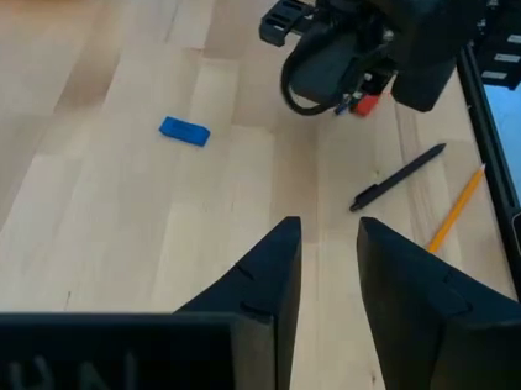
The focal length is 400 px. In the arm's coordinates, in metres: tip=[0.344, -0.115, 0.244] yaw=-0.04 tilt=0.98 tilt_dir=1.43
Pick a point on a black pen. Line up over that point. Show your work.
Black pen: at (375, 190)
Where the gripper would land: (261, 379)
Gap right in the image: about 0.107 m
Gap up in the image: about 0.172 m
Image right, in the arm's axes = (cos(yaw), sin(yaw)) = (cos(-0.04), sin(-0.04)) = (0.999, -0.040)
Image up, in the arm's axes = (-sin(yaw), cos(yaw)) = (0.040, 0.999)
Move = gap right * image right + gap up * image up = 0.107 * (0.999, -0.040) + 0.172 * (0.040, 0.999) = (0.114, 0.168) m
New position = tip + move = (0.344, -0.115) + (0.114, 0.168) = (0.458, 0.053) m
Length of the move = sqrt(0.114^2 + 0.168^2) = 0.203 m
Lined up before the move (within 0.02 m)? 0.203 >= 0.02, so no
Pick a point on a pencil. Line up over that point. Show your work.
Pencil: at (477, 178)
Where the gripper would land: (261, 379)
Gap right in the image: about 0.224 m
Gap up in the image: about 0.197 m
Image right, in the arm's axes = (cos(yaw), sin(yaw)) = (cos(-0.04), sin(-0.04)) = (0.999, -0.040)
Image up, in the arm's axes = (-sin(yaw), cos(yaw)) = (0.040, 0.999)
Move = gap right * image right + gap up * image up = 0.224 * (0.999, -0.040) + 0.197 * (0.040, 0.999) = (0.232, 0.188) m
New position = tip + move = (0.344, -0.115) + (0.232, 0.188) = (0.576, 0.073) m
Length of the move = sqrt(0.232^2 + 0.188^2) = 0.299 m
Lined up before the move (within 0.02 m)? 0.299 >= 0.02, so no
